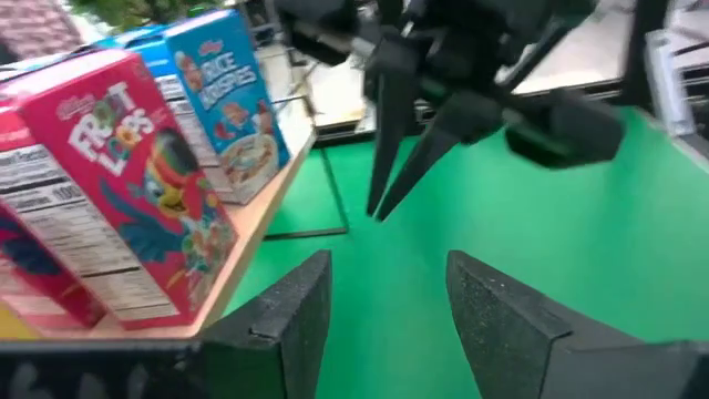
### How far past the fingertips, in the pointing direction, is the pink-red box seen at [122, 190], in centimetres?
4.9 centimetres

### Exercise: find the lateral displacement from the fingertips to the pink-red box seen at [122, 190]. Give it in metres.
0.111 metres to the left

